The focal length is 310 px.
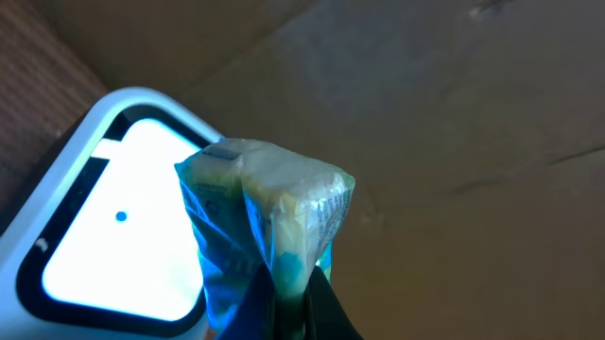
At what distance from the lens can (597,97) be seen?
151 mm

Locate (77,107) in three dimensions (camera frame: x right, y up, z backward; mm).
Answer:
(-139, 39, -190)

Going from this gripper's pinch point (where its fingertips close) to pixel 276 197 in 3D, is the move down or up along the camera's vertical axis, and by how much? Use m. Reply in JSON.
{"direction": "up", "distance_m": 0.028}

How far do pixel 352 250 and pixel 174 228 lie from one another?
0.517 ft

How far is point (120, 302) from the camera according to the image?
0.11 meters

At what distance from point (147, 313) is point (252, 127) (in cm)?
12.8

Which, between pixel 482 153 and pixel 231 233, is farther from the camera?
pixel 482 153

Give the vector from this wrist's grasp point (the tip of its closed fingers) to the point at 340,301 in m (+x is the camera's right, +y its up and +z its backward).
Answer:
(0.038, -0.089, -0.189)

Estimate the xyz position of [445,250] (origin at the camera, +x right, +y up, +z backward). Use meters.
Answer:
(0.108, -0.061, -0.226)

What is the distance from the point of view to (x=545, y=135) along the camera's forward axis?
16.6cm

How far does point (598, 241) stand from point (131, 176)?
26.7 centimetres

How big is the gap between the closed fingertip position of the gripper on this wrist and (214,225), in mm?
32

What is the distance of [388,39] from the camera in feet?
0.53

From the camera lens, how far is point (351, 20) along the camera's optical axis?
16.0cm

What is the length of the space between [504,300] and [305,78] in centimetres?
22.8

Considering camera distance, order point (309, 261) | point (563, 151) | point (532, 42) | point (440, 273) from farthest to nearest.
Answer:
point (440, 273) → point (563, 151) → point (532, 42) → point (309, 261)

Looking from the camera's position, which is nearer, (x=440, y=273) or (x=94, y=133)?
(x=94, y=133)

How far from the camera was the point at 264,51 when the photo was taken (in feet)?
0.59

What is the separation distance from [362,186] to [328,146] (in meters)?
0.04

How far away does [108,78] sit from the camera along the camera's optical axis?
0.21 m

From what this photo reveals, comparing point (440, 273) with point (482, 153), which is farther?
point (440, 273)

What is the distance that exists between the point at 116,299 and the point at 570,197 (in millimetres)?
241

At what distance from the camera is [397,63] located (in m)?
0.17

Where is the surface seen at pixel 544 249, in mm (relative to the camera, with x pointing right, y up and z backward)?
(165, -55, -204)

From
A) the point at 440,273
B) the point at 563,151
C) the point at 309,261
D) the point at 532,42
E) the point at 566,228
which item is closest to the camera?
the point at 309,261

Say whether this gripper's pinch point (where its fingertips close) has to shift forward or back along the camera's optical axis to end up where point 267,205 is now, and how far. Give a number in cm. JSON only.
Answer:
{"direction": "back", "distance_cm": 1.7}

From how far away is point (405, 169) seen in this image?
19.8 cm
